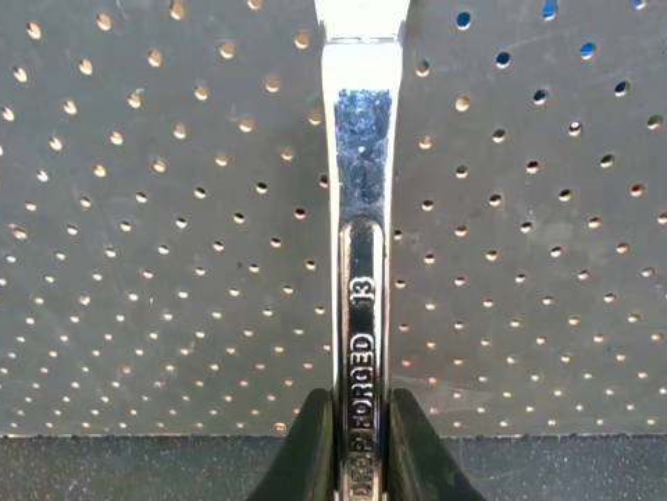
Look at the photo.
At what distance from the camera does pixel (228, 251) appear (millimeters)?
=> 200
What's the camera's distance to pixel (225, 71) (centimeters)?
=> 15.6
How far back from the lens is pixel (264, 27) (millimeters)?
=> 146
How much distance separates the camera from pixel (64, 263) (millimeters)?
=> 215
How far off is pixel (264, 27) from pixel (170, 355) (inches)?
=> 6.9
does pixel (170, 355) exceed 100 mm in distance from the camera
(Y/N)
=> Y.
